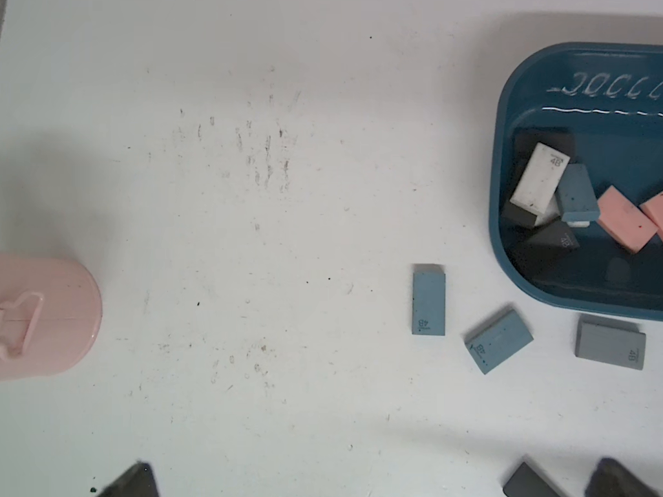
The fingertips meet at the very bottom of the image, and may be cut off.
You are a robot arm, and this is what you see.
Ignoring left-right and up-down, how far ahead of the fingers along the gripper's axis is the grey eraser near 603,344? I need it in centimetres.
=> 18.4 centimetres
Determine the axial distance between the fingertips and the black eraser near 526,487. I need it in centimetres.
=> 13.7 centimetres
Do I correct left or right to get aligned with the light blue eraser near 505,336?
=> right
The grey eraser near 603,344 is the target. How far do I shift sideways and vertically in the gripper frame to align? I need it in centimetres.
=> right: 16.4 centimetres and down: 11.7 centimetres
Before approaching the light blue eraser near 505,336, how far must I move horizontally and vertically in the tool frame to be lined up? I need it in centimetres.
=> right: 9.5 centimetres and down: 11.7 centimetres
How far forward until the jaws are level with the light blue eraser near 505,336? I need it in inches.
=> 7.6 inches
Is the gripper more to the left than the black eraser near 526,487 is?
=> yes
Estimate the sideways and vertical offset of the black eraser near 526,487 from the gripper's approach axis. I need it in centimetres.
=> right: 10.6 centimetres and down: 19.7 centimetres
